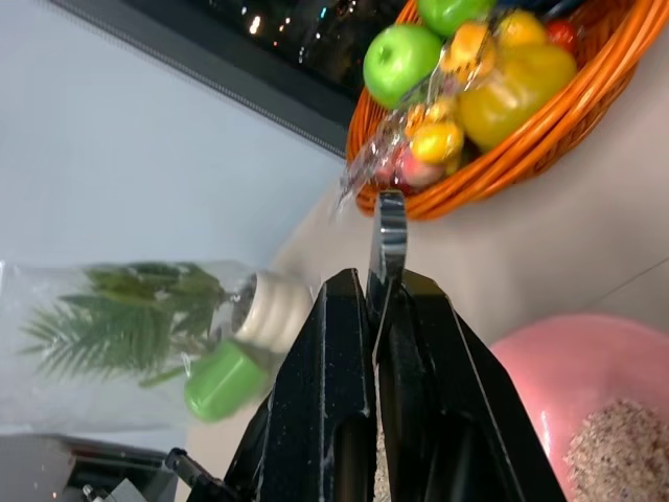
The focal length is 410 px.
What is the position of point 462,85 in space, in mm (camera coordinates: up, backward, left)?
(96, -238, -78)

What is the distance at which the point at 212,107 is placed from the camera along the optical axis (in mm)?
709

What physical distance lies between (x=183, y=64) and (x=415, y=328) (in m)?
0.744

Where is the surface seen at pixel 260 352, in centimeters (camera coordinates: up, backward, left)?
(-11.9, -48.1, 7.9)

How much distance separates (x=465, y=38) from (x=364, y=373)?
229 millimetres

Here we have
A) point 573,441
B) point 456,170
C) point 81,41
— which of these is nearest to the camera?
point 573,441

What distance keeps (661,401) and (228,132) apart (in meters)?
0.699

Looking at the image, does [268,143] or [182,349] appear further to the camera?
[268,143]

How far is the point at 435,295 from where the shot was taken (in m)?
0.076

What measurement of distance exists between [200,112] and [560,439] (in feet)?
2.293

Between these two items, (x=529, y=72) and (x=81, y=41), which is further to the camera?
(x=81, y=41)

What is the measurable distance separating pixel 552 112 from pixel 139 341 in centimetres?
41.8

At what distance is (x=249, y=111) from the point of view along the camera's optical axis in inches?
28.38

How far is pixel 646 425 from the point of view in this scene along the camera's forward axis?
0.555 ft

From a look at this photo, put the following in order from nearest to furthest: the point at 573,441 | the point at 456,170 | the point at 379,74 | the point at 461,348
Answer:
the point at 461,348 < the point at 573,441 < the point at 456,170 < the point at 379,74

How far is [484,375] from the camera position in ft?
0.207

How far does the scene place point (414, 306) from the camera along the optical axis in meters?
0.075

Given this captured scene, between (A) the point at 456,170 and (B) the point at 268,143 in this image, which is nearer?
(A) the point at 456,170

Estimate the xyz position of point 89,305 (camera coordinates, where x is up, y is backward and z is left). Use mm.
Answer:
(-54, -397, 232)

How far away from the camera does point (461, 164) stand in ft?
0.892

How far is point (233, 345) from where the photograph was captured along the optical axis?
0.471m

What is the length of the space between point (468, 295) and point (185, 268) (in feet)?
0.977

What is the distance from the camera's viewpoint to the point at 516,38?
0.232m
